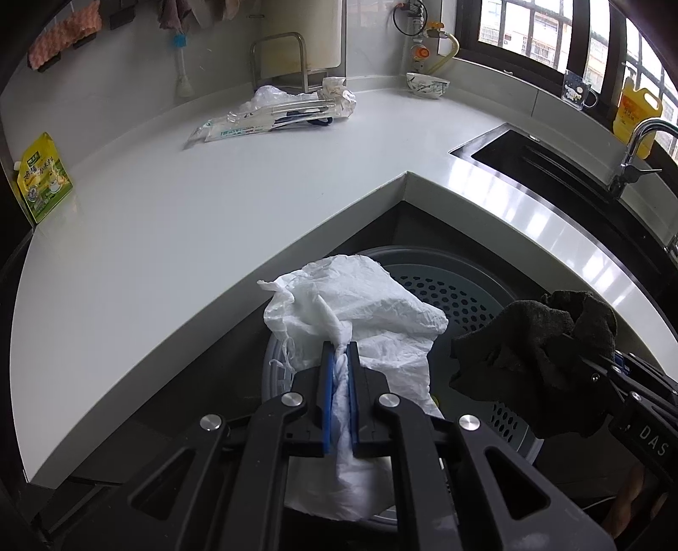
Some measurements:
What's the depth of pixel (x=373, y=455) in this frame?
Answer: 0.067m
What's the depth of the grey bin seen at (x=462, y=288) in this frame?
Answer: 0.270m
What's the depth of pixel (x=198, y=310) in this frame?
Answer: 0.139m
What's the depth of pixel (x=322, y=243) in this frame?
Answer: 0.201m
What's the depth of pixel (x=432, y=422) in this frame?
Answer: 0.074m
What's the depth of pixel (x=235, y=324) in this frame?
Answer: 0.173m
